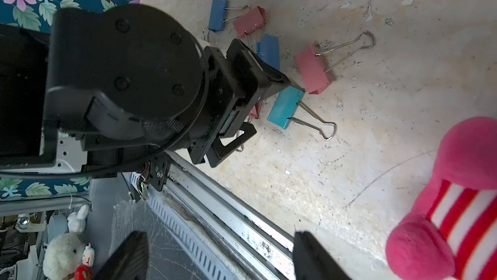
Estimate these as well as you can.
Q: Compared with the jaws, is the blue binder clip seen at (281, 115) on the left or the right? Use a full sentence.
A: To bring the tool in line with the blue binder clip seen at (281, 115), nudge it right.
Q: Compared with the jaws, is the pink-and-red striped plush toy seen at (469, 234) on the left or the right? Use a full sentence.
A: To bring the tool in line with the pink-and-red striped plush toy seen at (469, 234), nudge it right.
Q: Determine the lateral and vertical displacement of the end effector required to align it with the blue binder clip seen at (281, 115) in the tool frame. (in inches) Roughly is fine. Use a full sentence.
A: The alignment correction needed for the blue binder clip seen at (281, 115) in the end effector's frame is 3 in right and 2 in down.
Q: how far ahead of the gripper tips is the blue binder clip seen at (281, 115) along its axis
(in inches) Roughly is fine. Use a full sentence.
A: Depth-wise, along the approach, the blue binder clip seen at (281, 115) lies in front of the fingers by 8 in.
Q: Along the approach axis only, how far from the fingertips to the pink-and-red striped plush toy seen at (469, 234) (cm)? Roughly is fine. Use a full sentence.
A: Ignoring sideways offset, the pink-and-red striped plush toy seen at (469, 234) is ahead of the fingertips along the gripper's axis by 4 cm.
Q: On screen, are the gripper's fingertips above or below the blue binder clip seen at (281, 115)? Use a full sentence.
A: In the 2D image, the gripper's fingertips are below the blue binder clip seen at (281, 115).
